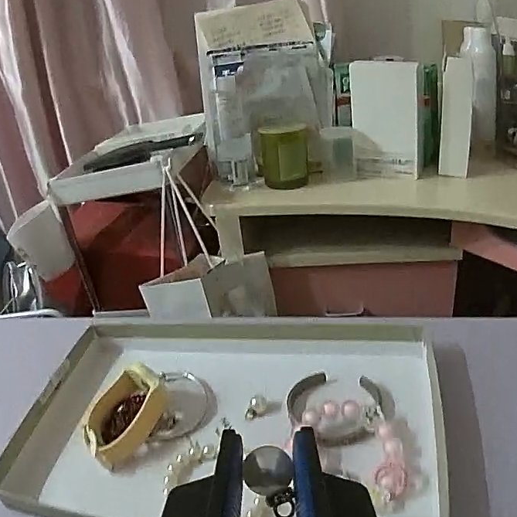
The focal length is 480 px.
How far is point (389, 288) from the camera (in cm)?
76.7
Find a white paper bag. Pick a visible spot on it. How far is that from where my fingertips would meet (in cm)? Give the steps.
Where the fingertips would meet: pixel (271, 456), depth ≈ 12.9 cm
White paper bag: pixel (236, 287), depth ≈ 72.8 cm
Forward = object depth - fingertip depth = 72.8 - 12.9 = 59.9 cm
Right of the fingertips ≈ -4.8 cm
Down from the fingertips ≈ -9.3 cm
Straight-line distance = sqrt(forward^2 + right^2 + down^2) = sqrt(59.9^2 + (-4.8)^2 + (-9.3)^2) = 60.8 cm
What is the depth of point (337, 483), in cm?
9.8
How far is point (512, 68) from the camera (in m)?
0.733
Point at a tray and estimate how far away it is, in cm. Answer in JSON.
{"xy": [47, 472], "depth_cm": 31.7}
